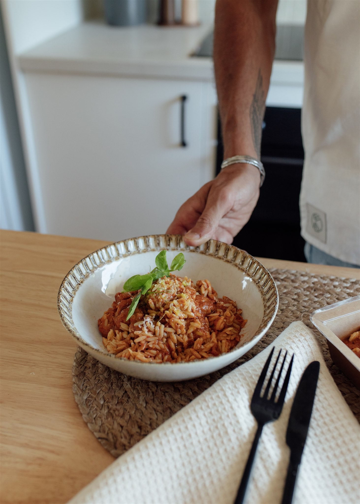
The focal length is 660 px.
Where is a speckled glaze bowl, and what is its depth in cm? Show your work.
Location: (198, 265)
Opposite edges: (59, 300), (276, 294)
Apparent span = sqrt((276 - 59)**2 + (300 - 294)**2) = 217 px
True span ~ 22.7 cm
Depth = focal length * true span / apparent span = 660 * 22.7 / 217 = 69.0 cm
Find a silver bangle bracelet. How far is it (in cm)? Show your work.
Location: (247, 162)
Opposite edges: (224, 159), (264, 170)
Apparent span = sqrt((264 - 224)**2 + (170 - 159)**2) = 41 px
True span ~ 5.5 cm
Depth = focal length * true span / apparent span = 660 * 5.5 / 41 = 88.5 cm
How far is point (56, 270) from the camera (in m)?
0.80
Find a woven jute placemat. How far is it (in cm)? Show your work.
Location: (159, 401)
Opposite edges: (85, 420), (359, 292)
Apparent span = sqrt((359 - 85)**2 + (420 - 292)**2) = 302 px
True span ~ 28.3 cm
Depth = focal length * true span / apparent span = 660 * 28.3 / 302 = 61.8 cm
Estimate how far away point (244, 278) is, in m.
0.69
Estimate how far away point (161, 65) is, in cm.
124.3
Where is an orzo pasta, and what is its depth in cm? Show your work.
Location: (172, 323)
Opposite edges: (99, 328), (245, 320)
Apparent span = sqrt((245 - 99)**2 + (328 - 320)**2) = 146 px
True span ~ 14.3 cm
Depth = focal length * true span / apparent span = 660 * 14.3 / 146 = 64.6 cm
